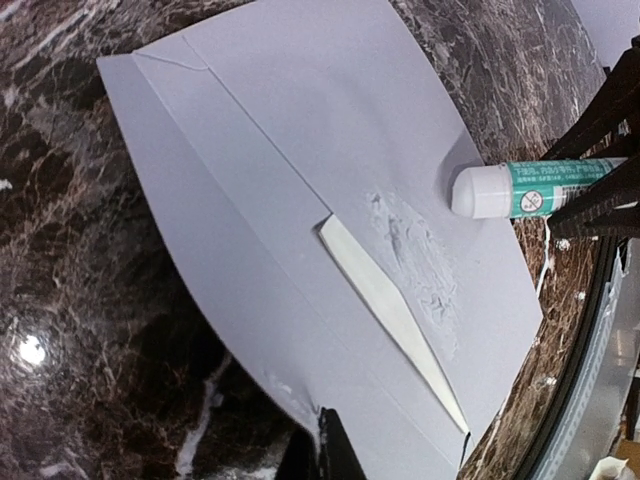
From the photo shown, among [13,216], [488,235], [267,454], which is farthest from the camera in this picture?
[488,235]

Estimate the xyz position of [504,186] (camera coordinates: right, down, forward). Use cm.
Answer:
(7.4, -2.1, 11.7)

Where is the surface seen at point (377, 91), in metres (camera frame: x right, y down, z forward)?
(0.025, -0.056, 0.118)

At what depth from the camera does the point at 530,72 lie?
190 mm

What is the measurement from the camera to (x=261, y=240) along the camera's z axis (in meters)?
0.096

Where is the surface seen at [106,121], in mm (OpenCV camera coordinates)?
(-55, -32, 77)

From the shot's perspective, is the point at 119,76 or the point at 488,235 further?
the point at 488,235

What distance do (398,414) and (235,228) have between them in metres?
0.093

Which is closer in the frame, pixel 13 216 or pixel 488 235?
pixel 13 216

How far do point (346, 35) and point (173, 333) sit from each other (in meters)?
0.117

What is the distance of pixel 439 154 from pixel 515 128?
82 mm

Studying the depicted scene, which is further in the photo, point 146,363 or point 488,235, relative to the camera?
point 488,235

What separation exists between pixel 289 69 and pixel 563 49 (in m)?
0.327

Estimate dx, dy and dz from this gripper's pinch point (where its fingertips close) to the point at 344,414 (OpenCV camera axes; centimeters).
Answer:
(0.9, 0.5, 1.5)

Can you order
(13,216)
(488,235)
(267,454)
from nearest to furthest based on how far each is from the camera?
1. (13,216)
2. (267,454)
3. (488,235)

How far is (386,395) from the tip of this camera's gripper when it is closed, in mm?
35

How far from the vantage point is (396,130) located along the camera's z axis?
12.2 centimetres

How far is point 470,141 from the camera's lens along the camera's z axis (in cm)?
14.6

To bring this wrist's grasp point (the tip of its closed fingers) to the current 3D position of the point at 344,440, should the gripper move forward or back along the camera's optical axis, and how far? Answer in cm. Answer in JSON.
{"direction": "back", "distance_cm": 2.0}

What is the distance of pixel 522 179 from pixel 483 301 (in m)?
0.061

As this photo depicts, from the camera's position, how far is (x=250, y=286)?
0.094 m

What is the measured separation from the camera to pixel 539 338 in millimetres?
183

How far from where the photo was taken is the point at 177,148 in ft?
0.279

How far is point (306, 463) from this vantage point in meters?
0.064

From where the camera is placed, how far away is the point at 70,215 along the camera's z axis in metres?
0.073

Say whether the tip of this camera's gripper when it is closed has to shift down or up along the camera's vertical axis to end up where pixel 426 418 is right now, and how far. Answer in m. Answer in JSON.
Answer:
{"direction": "down", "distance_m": 0.022}

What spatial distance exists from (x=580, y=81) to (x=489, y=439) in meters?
0.355
